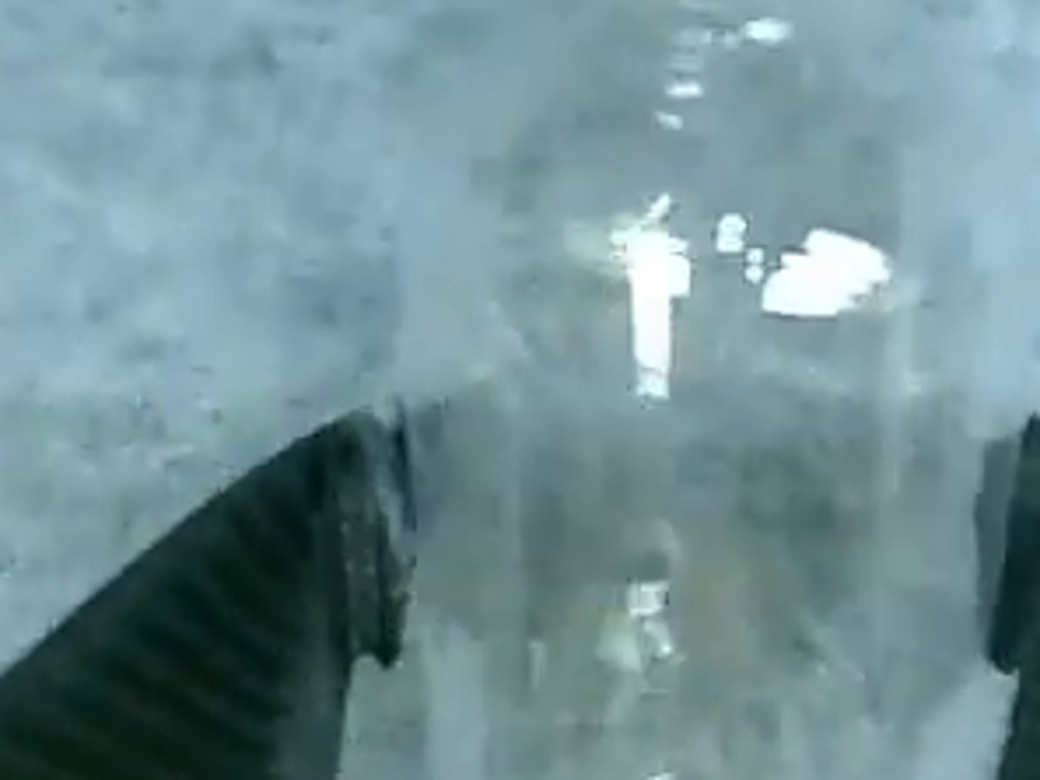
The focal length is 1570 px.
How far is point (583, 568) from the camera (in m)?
0.133
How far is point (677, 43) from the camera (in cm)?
11.1
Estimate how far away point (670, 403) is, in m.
0.124
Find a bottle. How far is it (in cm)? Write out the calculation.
Location: (702, 620)
Edge pixels: (492, 357), (969, 364)
Apparent span = √((969 − 492)² + (364 − 357)²) = 477 px
Physical span ≈ 3.7 cm
Depth = focal length × physical span / apparent span = 1570 × 3.7 / 477 = 12.2 cm
